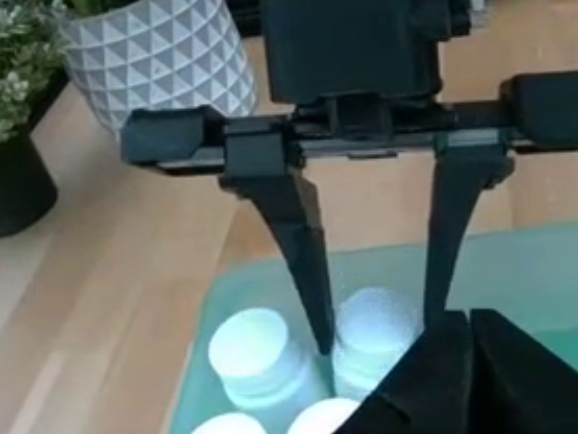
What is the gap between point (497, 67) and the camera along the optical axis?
52.3cm

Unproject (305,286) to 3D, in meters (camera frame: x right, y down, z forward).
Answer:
(0.008, 0.028, 0.271)

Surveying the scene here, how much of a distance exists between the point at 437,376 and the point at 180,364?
333mm

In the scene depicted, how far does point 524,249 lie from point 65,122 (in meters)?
0.496

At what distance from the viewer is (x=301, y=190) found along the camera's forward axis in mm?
266

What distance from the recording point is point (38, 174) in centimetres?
54.6

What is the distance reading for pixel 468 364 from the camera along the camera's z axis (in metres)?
0.081

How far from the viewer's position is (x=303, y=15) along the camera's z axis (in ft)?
0.719

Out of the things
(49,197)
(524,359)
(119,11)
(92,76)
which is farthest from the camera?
(49,197)

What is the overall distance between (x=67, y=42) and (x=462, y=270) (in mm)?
332

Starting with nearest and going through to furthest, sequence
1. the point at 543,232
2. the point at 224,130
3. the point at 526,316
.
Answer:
1. the point at 224,130
2. the point at 543,232
3. the point at 526,316

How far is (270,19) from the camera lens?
22.4 centimetres

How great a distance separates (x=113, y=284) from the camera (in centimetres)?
46.7

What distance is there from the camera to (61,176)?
59.6cm

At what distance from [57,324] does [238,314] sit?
194mm

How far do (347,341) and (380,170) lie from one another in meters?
0.210

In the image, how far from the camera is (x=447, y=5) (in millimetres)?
207

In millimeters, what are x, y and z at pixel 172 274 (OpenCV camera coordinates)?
(-74, 38, 456)

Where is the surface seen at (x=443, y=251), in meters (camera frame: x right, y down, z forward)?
(0.061, 0.014, 0.259)

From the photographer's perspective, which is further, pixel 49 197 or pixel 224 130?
pixel 49 197

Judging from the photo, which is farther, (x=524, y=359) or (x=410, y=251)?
(x=410, y=251)

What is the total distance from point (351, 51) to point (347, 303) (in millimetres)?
116

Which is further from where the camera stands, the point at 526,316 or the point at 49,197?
the point at 49,197
